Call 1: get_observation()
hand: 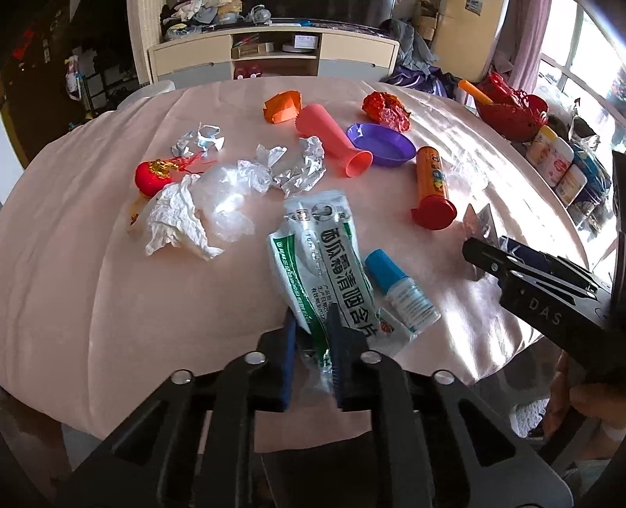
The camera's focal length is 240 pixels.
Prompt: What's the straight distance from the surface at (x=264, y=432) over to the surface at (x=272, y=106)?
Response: approx. 30.4 cm

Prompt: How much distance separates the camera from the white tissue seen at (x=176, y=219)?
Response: approx. 12.9 cm

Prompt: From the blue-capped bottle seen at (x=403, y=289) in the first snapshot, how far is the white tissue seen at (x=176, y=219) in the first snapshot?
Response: approx. 14.0 cm

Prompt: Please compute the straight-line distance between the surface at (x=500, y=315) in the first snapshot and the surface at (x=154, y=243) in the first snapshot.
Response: approx. 24.6 cm

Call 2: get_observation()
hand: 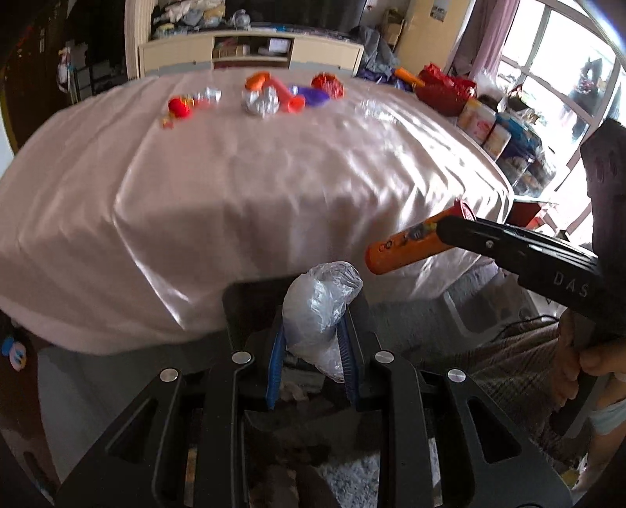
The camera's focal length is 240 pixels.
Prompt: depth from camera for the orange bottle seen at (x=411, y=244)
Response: approx. 16.5 cm

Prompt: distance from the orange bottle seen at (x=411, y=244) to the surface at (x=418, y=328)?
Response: approx. 50.1 cm

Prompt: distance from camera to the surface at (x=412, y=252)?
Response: approx. 16.6 cm

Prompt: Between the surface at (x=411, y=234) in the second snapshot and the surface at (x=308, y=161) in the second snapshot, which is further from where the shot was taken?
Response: the surface at (x=308, y=161) in the second snapshot

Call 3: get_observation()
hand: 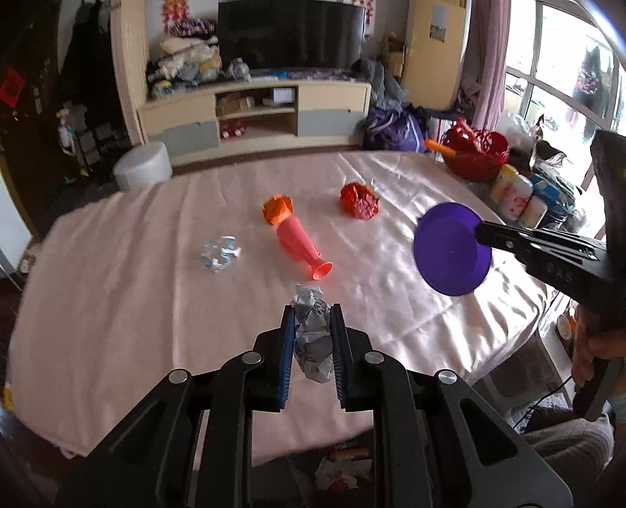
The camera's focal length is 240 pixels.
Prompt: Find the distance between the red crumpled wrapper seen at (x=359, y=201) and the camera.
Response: approx. 37.8 cm

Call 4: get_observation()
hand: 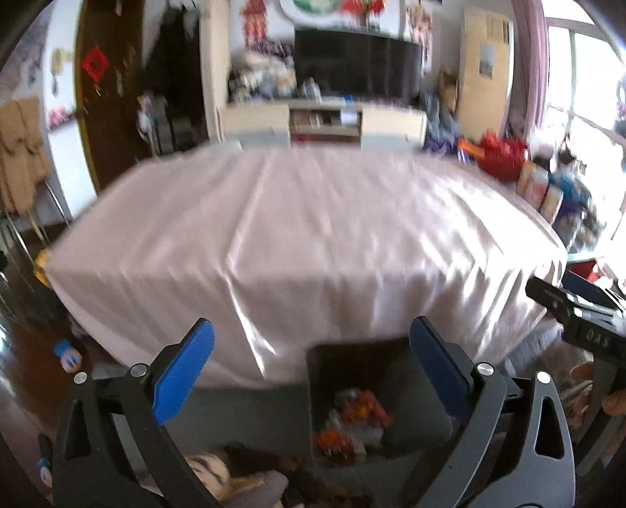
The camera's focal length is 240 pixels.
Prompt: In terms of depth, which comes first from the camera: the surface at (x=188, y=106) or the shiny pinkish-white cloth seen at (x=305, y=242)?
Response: the shiny pinkish-white cloth seen at (x=305, y=242)

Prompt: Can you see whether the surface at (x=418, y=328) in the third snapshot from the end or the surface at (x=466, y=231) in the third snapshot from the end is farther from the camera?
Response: the surface at (x=418, y=328) in the third snapshot from the end

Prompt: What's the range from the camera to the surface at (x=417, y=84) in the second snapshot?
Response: approx. 50.9 cm

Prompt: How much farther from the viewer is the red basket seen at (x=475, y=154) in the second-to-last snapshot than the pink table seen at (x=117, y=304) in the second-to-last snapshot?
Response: approx. 21.6 cm

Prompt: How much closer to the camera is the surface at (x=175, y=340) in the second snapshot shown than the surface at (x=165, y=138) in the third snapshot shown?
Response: 83.7 cm

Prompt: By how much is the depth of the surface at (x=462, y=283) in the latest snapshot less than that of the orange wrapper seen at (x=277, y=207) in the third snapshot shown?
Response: 9.4 cm

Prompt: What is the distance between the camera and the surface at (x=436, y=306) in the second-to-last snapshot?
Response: approx. 27.4 cm

